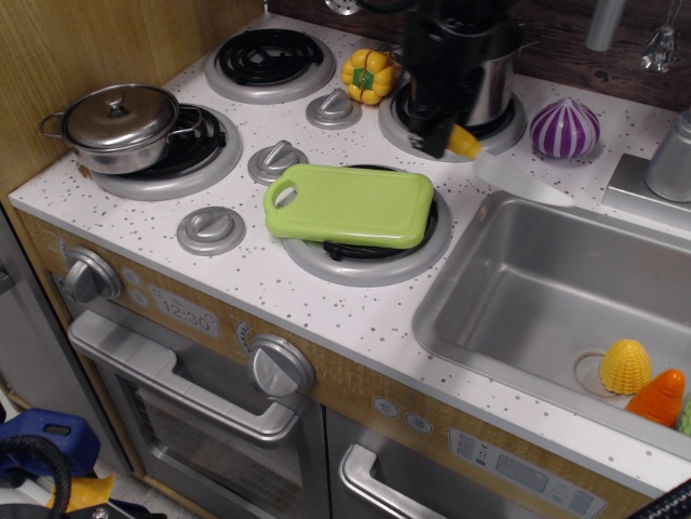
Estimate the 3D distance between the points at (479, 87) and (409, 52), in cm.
7.1
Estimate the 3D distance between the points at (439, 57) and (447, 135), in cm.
5.8
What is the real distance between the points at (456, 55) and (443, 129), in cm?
5.2
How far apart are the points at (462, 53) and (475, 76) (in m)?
0.058
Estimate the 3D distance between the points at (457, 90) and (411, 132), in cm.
4.2
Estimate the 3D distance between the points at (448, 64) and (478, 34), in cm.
3.2
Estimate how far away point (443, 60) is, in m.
0.435
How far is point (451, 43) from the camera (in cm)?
42.1
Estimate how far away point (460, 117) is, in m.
0.510
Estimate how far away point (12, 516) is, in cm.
26.2
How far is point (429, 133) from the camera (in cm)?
46.0
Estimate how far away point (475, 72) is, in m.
0.476
